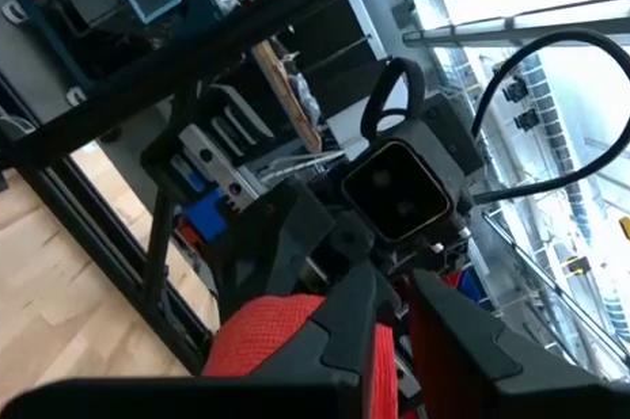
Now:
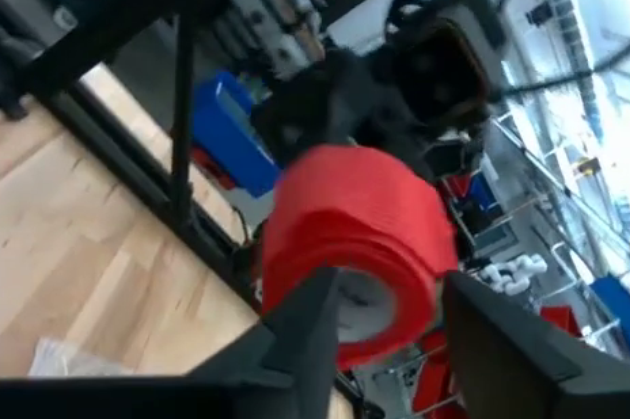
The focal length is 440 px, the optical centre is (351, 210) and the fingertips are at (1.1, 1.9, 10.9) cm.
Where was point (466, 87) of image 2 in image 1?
[427, 203]
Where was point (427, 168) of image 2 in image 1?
[402, 277]
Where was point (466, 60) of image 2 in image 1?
[423, 176]
